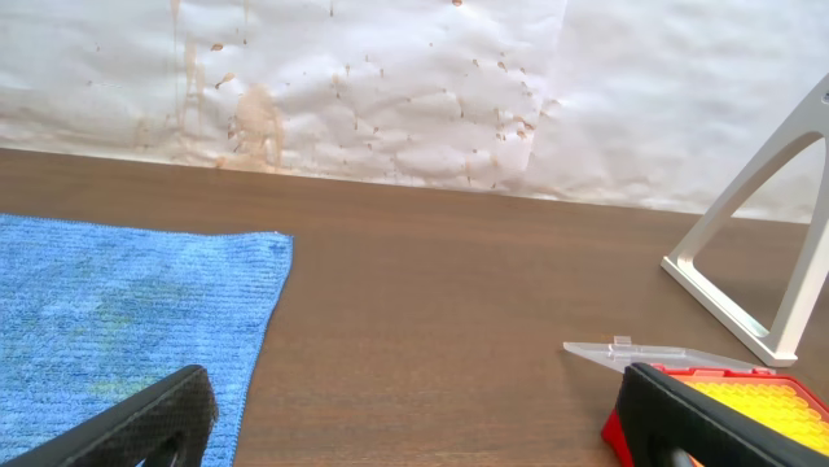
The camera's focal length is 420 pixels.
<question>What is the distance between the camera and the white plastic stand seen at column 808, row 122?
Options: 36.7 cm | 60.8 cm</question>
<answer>36.7 cm</answer>
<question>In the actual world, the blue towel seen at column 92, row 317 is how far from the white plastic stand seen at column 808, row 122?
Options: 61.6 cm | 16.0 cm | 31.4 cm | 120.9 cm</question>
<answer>61.6 cm</answer>
